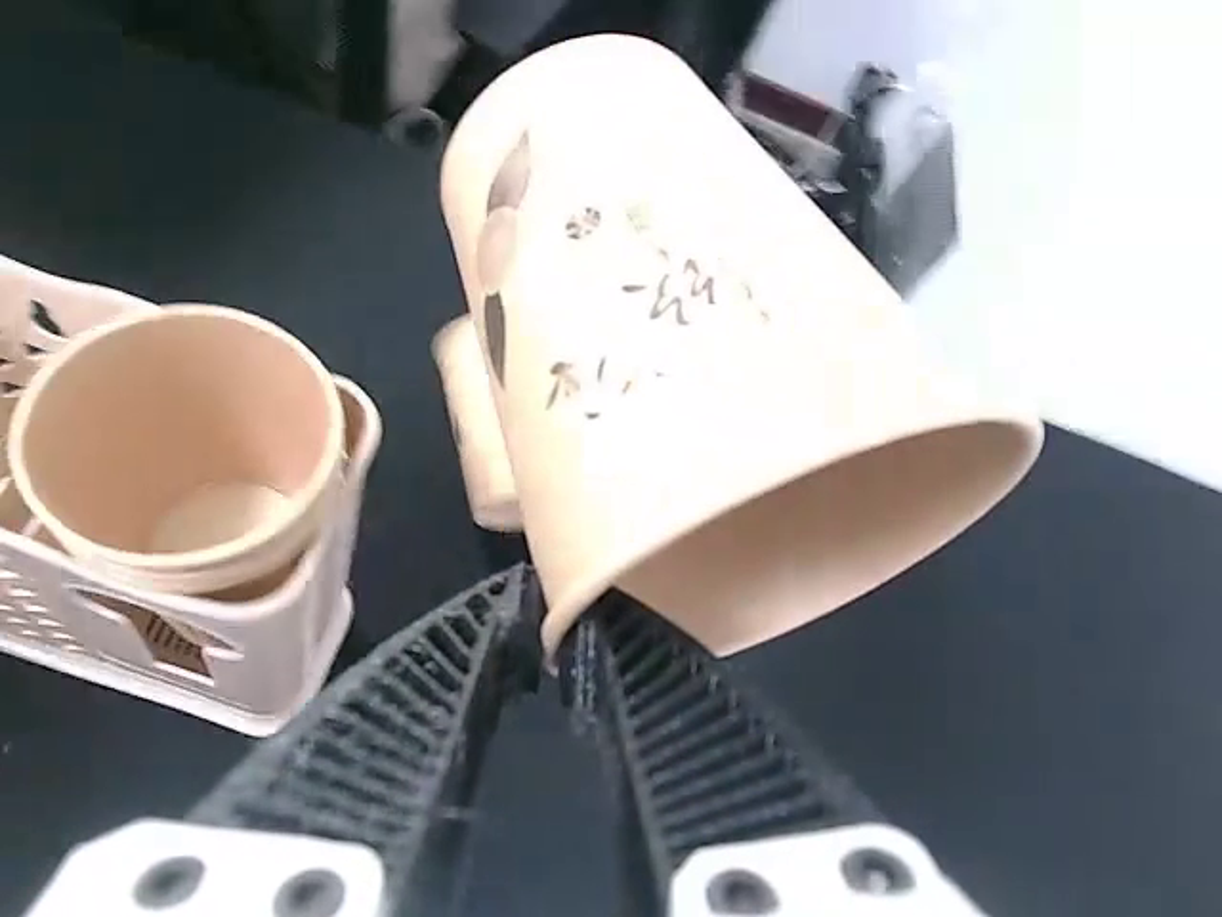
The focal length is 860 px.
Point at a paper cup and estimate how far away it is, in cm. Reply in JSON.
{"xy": [176, 440], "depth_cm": 27.5}
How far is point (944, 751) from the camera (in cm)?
41.9
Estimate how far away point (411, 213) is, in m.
0.474
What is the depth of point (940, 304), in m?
0.984
